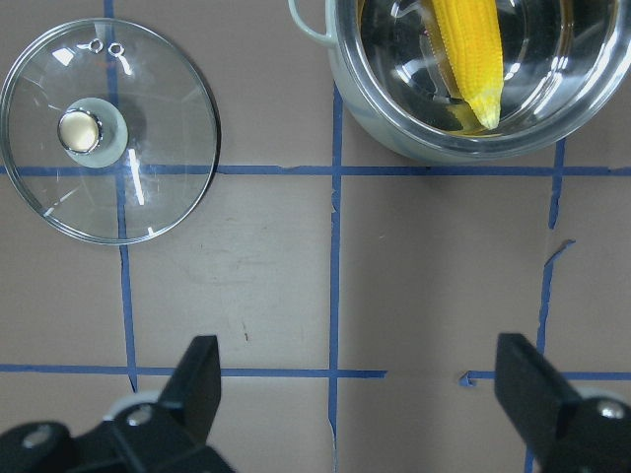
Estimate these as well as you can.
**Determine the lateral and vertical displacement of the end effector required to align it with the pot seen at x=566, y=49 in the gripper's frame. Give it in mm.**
Right by 197 millimetres, up by 148 millimetres.

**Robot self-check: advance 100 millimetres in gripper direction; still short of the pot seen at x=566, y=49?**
Yes.

